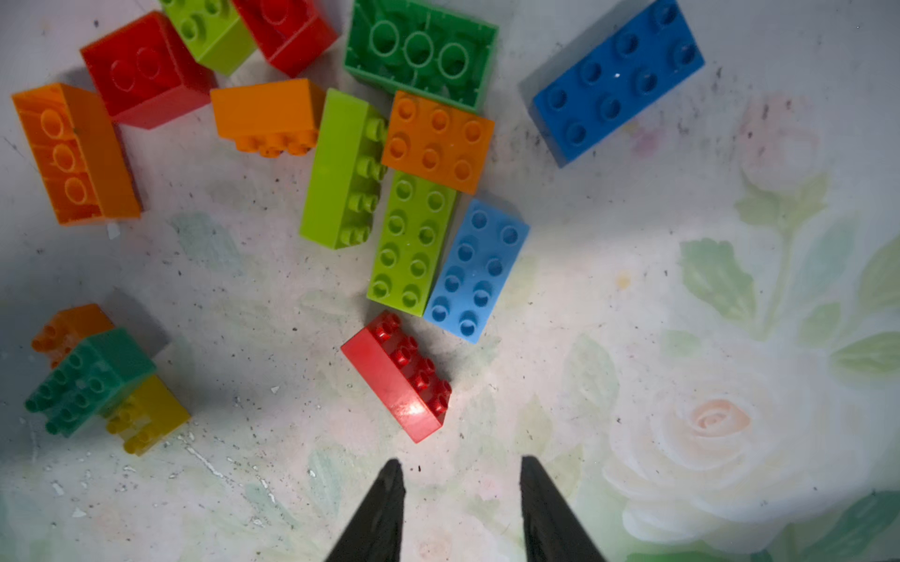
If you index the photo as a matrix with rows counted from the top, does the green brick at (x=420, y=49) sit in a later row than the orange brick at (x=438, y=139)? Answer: no
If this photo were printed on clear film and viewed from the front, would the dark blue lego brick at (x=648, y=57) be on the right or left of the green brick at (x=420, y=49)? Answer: right
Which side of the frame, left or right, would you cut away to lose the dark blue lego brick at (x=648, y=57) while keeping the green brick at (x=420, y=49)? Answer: right
